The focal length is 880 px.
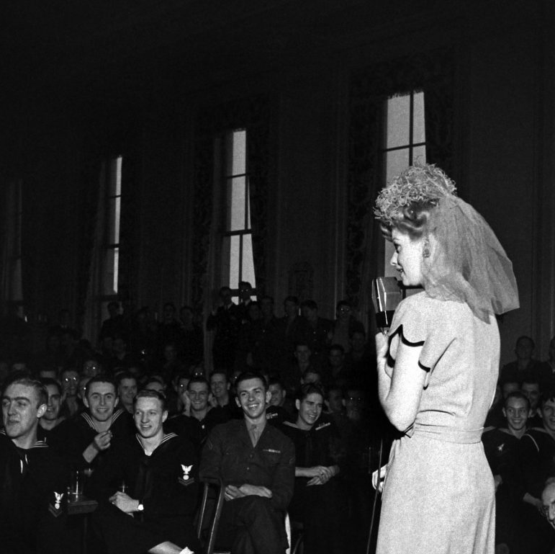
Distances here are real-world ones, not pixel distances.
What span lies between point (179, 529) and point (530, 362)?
506 cm

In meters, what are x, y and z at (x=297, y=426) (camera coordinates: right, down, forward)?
(0.13, 0.97, 5.69)

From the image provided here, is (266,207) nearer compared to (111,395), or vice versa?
(111,395)

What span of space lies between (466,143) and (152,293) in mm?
5239

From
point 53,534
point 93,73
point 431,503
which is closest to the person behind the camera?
point 431,503

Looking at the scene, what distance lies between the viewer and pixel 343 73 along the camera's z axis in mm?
10883

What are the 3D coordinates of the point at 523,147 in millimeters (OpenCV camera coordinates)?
(2532, -1331, 9209)

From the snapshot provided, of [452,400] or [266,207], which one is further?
[266,207]

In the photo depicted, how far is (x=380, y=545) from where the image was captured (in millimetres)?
2018

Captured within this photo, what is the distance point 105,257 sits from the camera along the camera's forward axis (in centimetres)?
1379

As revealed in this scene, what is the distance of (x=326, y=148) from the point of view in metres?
11.0

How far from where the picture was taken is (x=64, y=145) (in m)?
14.3

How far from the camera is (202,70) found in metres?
12.3

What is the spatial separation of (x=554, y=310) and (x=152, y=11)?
632cm

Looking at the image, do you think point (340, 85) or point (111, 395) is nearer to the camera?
point (111, 395)

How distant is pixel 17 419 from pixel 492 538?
6.88ft

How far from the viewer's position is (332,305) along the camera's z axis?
10623mm

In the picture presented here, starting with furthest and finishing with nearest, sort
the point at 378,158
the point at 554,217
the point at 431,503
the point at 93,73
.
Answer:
the point at 93,73 → the point at 378,158 → the point at 554,217 → the point at 431,503

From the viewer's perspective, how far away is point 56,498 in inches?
130

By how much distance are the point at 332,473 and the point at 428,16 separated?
635 cm

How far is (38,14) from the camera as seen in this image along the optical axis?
12.6 m

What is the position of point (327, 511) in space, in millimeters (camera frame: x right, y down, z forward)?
(289, 1360, 5073)

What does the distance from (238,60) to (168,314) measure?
3.50 m
